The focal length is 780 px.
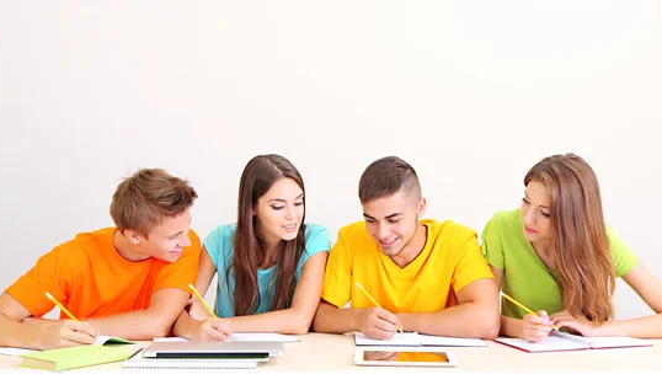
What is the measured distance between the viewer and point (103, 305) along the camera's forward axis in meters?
2.32

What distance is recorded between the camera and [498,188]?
3449 mm

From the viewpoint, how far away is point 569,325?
211 centimetres

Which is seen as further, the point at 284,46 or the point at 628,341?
the point at 284,46

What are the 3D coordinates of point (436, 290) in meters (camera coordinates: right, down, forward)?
(0.31, 0.31, 2.31)

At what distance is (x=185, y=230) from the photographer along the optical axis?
2.26 metres

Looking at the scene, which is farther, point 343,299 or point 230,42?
point 230,42

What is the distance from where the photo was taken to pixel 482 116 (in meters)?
3.46

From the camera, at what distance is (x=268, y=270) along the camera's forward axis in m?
2.43

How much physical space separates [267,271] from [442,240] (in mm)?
553

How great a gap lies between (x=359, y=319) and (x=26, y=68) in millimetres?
2140

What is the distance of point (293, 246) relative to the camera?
239 centimetres

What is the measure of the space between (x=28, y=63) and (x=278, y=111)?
1126 mm

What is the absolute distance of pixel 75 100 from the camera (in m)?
3.42

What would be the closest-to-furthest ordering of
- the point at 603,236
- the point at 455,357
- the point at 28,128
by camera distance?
the point at 455,357 → the point at 603,236 → the point at 28,128

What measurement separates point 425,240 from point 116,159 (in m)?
1.63

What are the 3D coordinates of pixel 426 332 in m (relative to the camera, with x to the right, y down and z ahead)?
(0.26, 0.40, 2.14)

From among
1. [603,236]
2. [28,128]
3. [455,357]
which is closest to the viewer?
[455,357]

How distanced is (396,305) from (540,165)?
23.2 inches

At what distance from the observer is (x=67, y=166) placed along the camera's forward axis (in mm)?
3410

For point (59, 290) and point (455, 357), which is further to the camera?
point (59, 290)

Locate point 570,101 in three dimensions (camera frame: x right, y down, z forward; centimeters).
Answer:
(107, -38, 348)

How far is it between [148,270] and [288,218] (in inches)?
17.8
